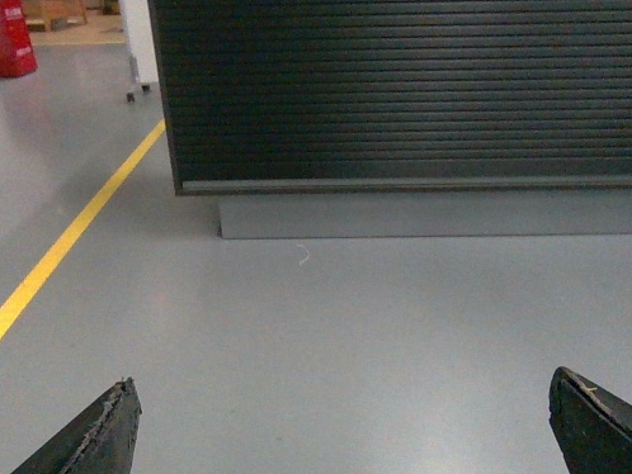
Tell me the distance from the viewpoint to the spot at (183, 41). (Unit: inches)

approx. 43.0 in

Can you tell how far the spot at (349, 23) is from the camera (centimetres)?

approx. 108.2 cm

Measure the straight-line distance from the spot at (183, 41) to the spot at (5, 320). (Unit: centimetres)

approx. 70.2 cm

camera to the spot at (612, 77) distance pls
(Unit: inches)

approx. 45.1 in

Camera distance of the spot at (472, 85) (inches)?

approx. 45.1 in

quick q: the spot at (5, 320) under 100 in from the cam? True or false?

true

